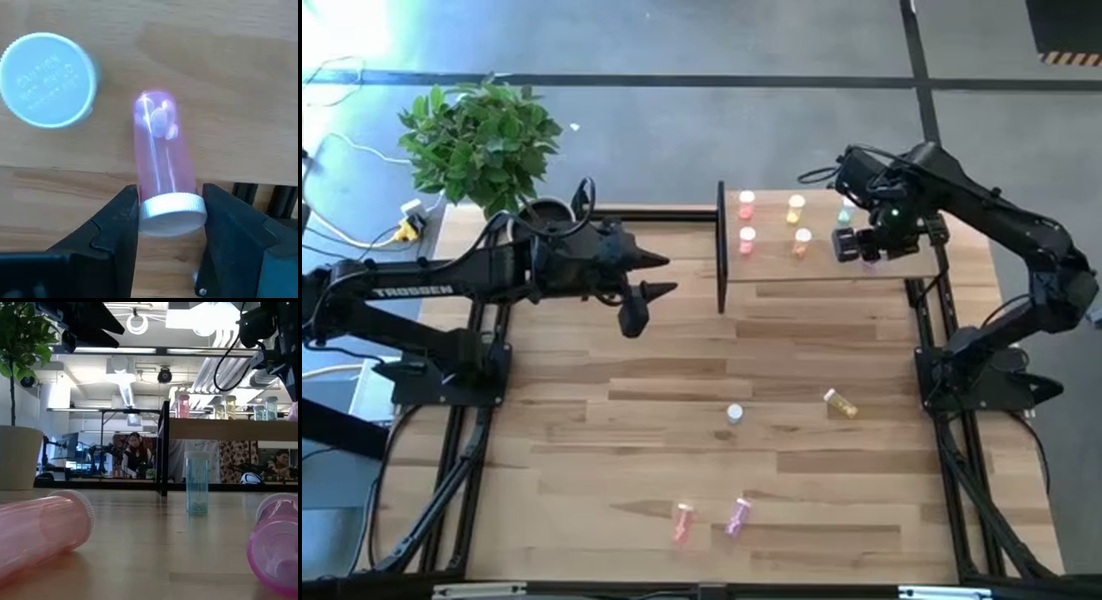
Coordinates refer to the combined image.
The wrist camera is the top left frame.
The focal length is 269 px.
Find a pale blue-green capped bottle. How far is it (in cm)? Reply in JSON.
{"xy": [47, 80], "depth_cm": 7.4}
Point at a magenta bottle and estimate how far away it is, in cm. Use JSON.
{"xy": [162, 157], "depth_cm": 10.7}
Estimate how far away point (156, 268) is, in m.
0.366
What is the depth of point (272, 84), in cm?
14.5
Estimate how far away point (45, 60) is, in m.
0.072
